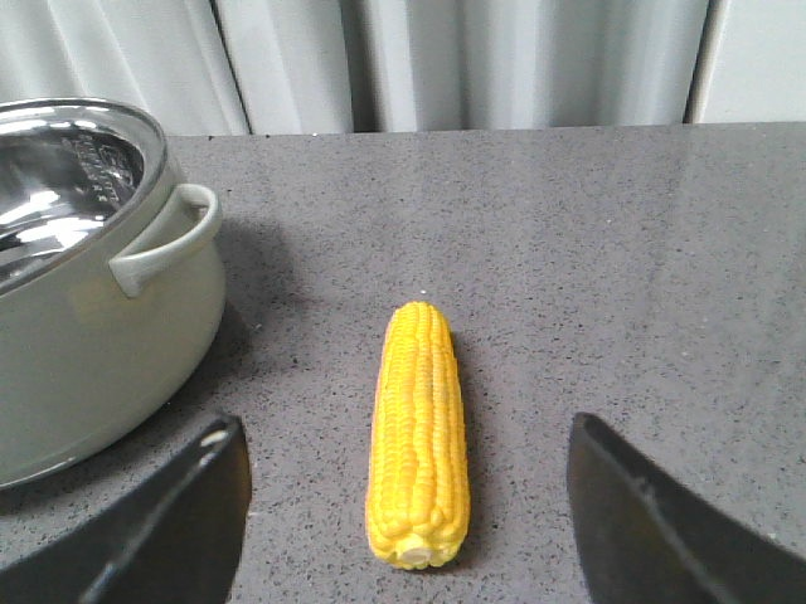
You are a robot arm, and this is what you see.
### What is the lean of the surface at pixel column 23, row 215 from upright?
33 deg.

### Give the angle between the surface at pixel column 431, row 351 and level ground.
25 deg.

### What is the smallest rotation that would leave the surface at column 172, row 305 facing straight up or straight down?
85 deg.

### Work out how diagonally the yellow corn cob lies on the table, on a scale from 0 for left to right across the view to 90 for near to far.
87 deg.

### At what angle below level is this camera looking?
42 deg.

